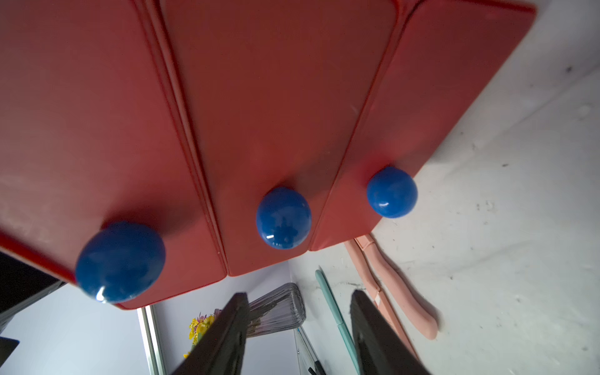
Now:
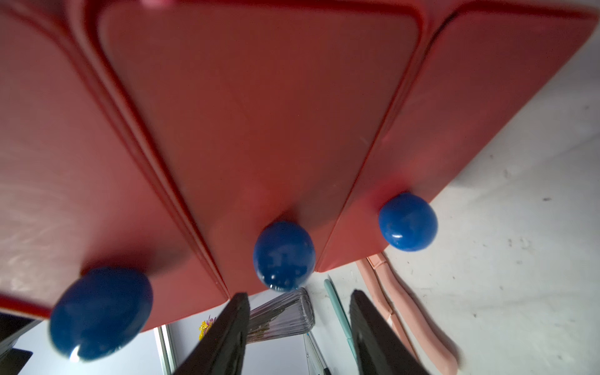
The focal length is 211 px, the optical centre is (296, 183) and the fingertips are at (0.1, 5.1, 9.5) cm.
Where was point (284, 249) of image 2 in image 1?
[285, 211]
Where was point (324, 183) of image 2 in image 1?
[320, 150]
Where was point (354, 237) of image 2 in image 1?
[345, 214]
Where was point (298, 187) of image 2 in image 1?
[297, 153]
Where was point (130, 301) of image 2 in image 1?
[146, 253]
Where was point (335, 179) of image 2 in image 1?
[329, 147]
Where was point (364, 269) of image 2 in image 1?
[354, 251]
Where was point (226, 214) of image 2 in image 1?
[233, 176]
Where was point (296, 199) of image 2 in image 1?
[294, 166]
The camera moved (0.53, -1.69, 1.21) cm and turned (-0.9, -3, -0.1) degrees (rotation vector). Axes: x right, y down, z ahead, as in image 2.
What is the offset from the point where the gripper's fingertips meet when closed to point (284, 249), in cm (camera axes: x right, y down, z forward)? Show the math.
Match in image 1: (285, 211)
Lens distortion: small
Corrected for the turn = (285, 211) rotated by (0.9, 3, 0.1) degrees = (296, 208)
Disparity in y = 208 - 249 = -41 px
Pixels from centre = 208 - 183 = 25 px
Depth = (focal length × move down - pixels from centre × move ahead) / disparity = (211 × (-1.69) - 25 × 1.21) / (-41) = (-356.59 - 30.25) / (-41) = -386.84 / (-41) = 9.4 cm
Right of the camera ≈ -0.5 cm
Down from the camera ≈ 2.8 cm
From the fingertips = (right, down, depth) - fingertips = (-0.5, 2.8, 9.4) - (0.1, 5.1, 9.5) = (-0.6, -2.3, -0.1) cm
Between the fingers? no
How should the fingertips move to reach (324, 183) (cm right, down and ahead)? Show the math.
Match in image 1: (320, 150)
Lens distortion: small, but non-square pixels can throw off triangulation
Estimated depth ≈ 9.1 cm
Right of the camera = (x - centre x) × depth / focal length = (324 - 296) × 9.1 / 211 = 1.2 cm
Down from the camera = (y - centre y) × depth / focal length = (183 - 183) × 9.1 / 211 = 0.0 cm
From the fingertips = (right, down, depth) - fingertips = (1.2, 0.0, 9.1) - (0.1, 5.1, 9.5) = (1.1, -5.1, -0.4) cm
Between the fingers? no
